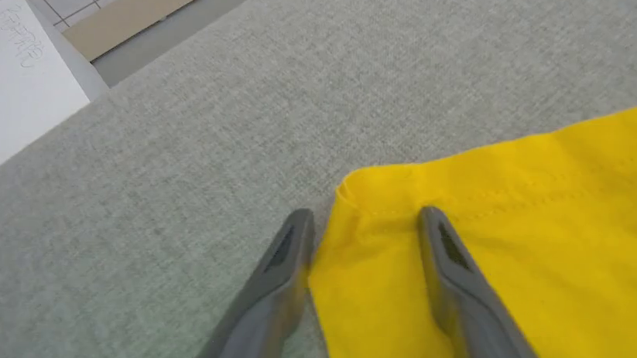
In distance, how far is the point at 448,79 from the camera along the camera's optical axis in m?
0.102

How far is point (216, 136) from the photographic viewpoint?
10.6 cm

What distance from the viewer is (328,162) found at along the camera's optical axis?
0.096m

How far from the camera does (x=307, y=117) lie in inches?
4.09

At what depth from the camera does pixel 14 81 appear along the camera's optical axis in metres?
0.425

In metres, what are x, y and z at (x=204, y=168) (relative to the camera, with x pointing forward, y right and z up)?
(0.102, -0.030, 0.003)

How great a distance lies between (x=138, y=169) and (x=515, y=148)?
0.100m

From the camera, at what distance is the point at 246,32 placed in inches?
4.95

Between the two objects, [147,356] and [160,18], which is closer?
[147,356]

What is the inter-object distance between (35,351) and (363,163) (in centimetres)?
8.8

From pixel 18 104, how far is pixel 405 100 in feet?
1.511

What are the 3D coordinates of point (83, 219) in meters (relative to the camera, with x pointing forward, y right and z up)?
(0.102, -0.061, -0.011)

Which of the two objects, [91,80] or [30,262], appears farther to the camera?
[91,80]

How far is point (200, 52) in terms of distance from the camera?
0.412 ft

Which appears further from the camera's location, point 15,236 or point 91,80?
point 91,80

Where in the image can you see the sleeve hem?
(555,161)

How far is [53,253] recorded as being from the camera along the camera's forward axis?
9.9 centimetres

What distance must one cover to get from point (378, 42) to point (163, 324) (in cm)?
9.4
